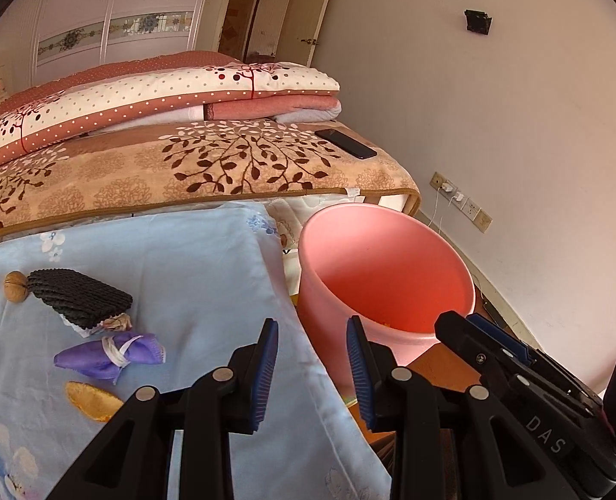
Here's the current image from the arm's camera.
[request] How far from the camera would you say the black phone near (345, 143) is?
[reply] It's about 583 mm away.
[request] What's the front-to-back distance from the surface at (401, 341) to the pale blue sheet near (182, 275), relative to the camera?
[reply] It's 40 mm farther away.
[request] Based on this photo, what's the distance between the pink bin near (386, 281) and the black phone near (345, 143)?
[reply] Around 349 mm.
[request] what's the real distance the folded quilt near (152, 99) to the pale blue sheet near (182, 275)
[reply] roughly 451 mm
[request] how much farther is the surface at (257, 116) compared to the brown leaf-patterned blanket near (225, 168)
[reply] About 184 mm.
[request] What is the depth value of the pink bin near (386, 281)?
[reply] 413 mm from the camera.
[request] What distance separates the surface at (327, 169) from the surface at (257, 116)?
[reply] Roughly 269 mm.
